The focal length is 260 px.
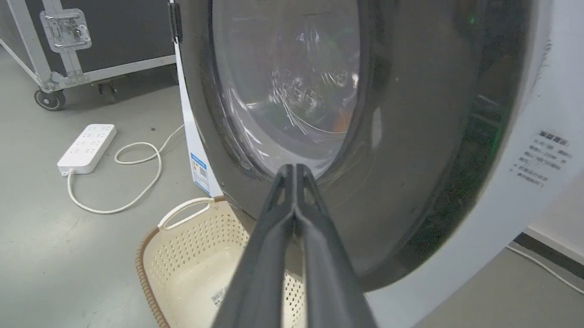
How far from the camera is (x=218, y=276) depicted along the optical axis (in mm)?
567

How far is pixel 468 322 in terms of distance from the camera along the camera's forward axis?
1.858ft

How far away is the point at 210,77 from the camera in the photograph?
42.8 centimetres

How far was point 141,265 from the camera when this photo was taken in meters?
0.41

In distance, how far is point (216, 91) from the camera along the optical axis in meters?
0.43

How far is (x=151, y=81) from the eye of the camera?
1308 millimetres

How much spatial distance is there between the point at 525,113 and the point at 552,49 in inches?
2.01

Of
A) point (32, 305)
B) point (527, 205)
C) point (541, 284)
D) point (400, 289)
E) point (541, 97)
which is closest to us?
point (541, 97)

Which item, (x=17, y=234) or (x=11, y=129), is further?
(x=11, y=129)

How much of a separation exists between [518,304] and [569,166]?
0.63 meters

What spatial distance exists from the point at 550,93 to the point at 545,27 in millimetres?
50

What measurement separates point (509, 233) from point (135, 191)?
2.694ft

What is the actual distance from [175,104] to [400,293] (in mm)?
1133

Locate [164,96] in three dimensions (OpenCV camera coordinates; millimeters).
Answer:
(-609, -320, 1190)

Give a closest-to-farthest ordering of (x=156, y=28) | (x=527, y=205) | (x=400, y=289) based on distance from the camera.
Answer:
1. (x=527, y=205)
2. (x=400, y=289)
3. (x=156, y=28)

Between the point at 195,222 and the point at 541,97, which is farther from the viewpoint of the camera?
the point at 195,222

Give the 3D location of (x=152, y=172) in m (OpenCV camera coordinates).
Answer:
(-0.441, 0.026, 0.794)

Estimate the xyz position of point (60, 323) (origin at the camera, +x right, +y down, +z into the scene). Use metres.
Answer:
(-0.437, 0.303, 0.456)

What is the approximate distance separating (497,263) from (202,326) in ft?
2.53

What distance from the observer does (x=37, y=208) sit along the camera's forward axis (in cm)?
63.8

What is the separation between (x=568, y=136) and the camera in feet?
0.63

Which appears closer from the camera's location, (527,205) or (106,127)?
(527,205)

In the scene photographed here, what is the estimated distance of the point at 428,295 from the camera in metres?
0.35
